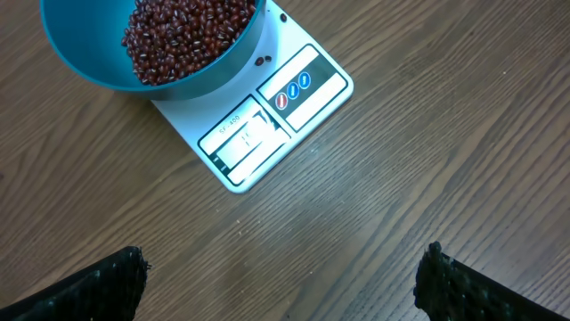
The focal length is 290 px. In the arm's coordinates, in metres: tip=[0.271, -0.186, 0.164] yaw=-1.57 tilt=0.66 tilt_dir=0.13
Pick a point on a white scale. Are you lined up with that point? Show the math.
White scale: pixel (244, 124)
Spot straight below the gripper: (302, 236)
Offset right in the image ≈ -0.052 m
Offset up in the image ≈ 0.100 m
Image right, in the arm's axes = (cos(yaw), sin(yaw)) = (cos(-1.57), sin(-1.57)) = (0.001, -1.000)
Image up, in the arm's axes = (-sin(yaw), cos(yaw)) = (1.000, 0.001)
Move = offset right * image right + offset up * image up = -0.052 * (0.001, -1.000) + 0.100 * (1.000, 0.001) = (0.100, 0.052) m
Goal = tip + move = (0.271, -0.186) + (0.100, 0.052) = (0.371, -0.134) m
Distance to move = sqrt(0.100^2 + 0.052^2) = 0.113 m
Lined up (within 0.02 m)? 0.113 >= 0.02, so no
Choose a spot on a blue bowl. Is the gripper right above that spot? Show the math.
Blue bowl: pixel (85, 25)
Spot straight below the gripper: (302, 236)
Offset right in the image ≈ -0.173 m
Offset up in the image ≈ 0.167 m
Image right, in the arm's axes = (cos(yaw), sin(yaw)) = (cos(-1.57), sin(-1.57)) = (0.001, -1.000)
Image up, in the arm's axes = (-sin(yaw), cos(yaw)) = (1.000, 0.001)
Move = offset right * image right + offset up * image up = -0.173 * (0.001, -1.000) + 0.167 * (1.000, 0.001) = (0.167, 0.173) m
Goal = tip + move = (0.271, -0.186) + (0.167, 0.173) = (0.438, -0.013) m
Distance to move = sqrt(0.167^2 + 0.173^2) = 0.240 m
Lined up (within 0.02 m)? 0.240 >= 0.02, so no
